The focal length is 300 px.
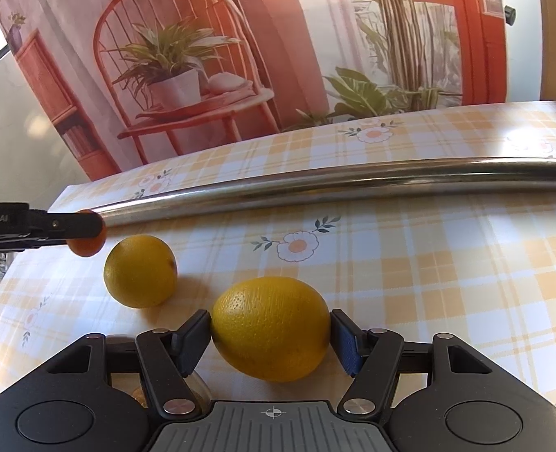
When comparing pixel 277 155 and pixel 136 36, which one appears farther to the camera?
pixel 136 36

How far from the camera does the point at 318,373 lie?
0.153 m

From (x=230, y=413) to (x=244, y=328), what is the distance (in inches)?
2.40

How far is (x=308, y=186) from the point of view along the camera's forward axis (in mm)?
233

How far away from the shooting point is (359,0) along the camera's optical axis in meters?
0.423

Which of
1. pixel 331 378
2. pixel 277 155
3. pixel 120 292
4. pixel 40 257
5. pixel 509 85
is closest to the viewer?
pixel 331 378

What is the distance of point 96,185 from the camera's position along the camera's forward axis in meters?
0.467

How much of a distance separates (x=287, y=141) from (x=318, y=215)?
0.146 meters

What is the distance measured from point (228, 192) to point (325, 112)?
1.479 feet

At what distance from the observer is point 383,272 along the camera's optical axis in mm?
186

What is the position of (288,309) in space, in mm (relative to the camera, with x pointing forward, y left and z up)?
(117, -4, -33)

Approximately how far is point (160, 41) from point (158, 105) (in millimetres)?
173

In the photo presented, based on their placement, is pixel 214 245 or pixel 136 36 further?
pixel 136 36

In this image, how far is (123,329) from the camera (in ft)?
0.705

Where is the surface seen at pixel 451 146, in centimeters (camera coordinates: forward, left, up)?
(25.6, -16.9, 8.0)

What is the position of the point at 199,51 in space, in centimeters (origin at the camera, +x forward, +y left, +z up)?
(56.2, 16.3, 37.3)

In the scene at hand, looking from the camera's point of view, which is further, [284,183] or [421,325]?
[284,183]

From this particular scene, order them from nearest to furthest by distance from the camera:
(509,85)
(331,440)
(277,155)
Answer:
(331,440) < (277,155) < (509,85)

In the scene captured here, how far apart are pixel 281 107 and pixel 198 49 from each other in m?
0.225

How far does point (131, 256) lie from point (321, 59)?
20.50 inches

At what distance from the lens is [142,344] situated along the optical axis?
0.081m

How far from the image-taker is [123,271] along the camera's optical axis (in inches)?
7.70

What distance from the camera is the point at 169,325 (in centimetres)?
20.6
